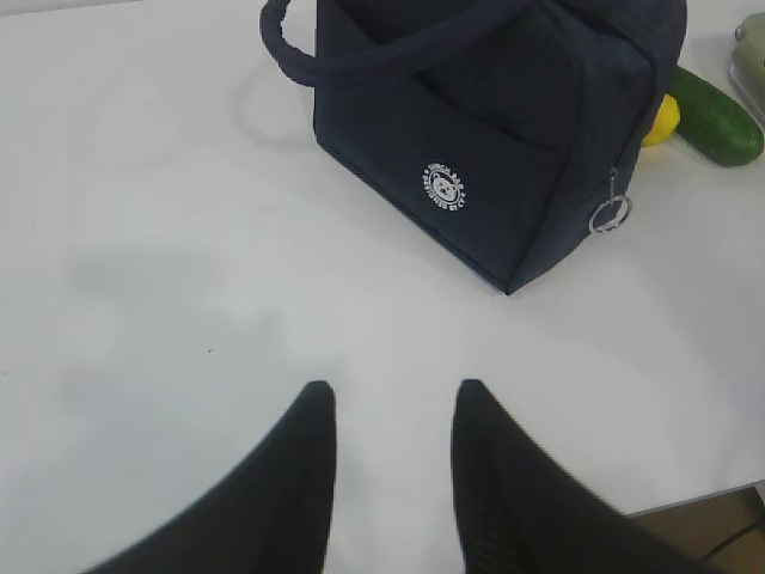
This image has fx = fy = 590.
**How far should you strafe to line up with the cucumber?
Options: 25.1 cm to the right | 25.1 cm to the left**
25.1 cm to the right

**Tell me the sideways distance I'd have to cover to line up with the bag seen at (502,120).
Options: 5.9 cm to the right | 5.9 cm to the left**
5.9 cm to the right

**What's the approach-axis offset to the bag from the fingertips?
Options: 21.7 cm | 46.7 cm**
21.7 cm

**In the approach direction, what's the distance between the fingertips and the cucumber?
Options: 36.8 cm | 51.9 cm | 26.0 cm**
36.8 cm

